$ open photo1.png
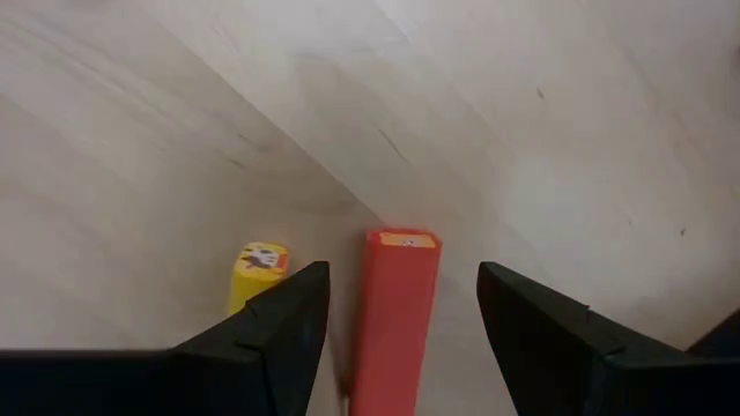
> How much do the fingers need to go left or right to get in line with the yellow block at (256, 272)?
0.046 m left
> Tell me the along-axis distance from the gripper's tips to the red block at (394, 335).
Around 0.013 m
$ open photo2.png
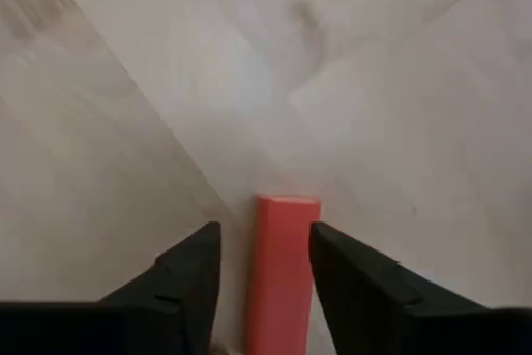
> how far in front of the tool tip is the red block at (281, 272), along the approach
Around 0.015 m
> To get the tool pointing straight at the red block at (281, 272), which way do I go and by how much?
0.007 m right, 0.027 m down
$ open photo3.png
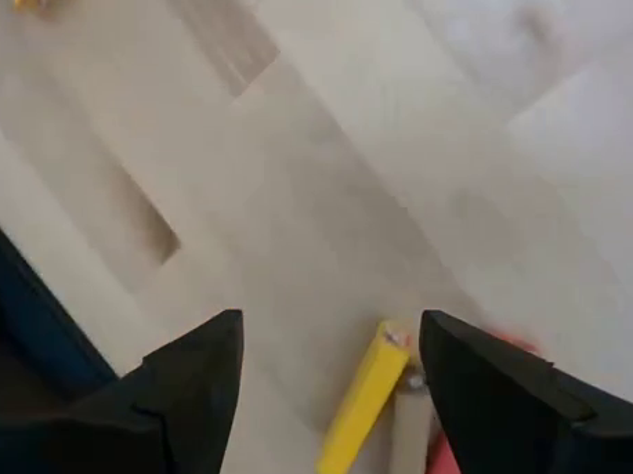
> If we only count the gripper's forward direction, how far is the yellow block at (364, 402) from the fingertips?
Around 0.058 m
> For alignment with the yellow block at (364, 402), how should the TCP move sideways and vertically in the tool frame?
0.019 m right, 0.071 m down
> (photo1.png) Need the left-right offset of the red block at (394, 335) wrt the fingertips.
0.003 m left
